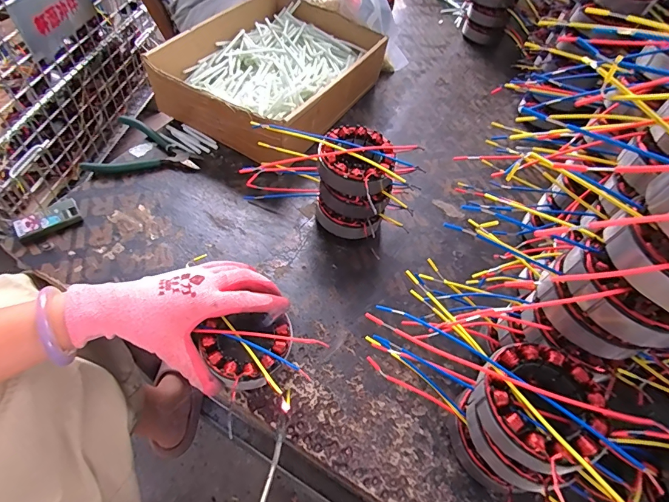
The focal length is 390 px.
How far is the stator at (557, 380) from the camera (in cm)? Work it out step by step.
Edges: (467, 404), (604, 403)
Real span parallel to the image plane ≈ 10.4 cm
Span in the image = √((604 - 467)² + (404 - 403)²) = 137 px
Depth = focal length · real span / span in the image = 390 · 10.4 / 137 = 29.6 cm
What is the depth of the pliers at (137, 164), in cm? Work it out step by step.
Edges: (80, 165), (192, 157)
Real span parallel to the image plane ≈ 15.7 cm
Span in the image = √((192 - 80)² + (165 - 157)²) = 112 px
Depth = focal length · real span / span in the image = 390 · 15.7 / 112 = 54.7 cm
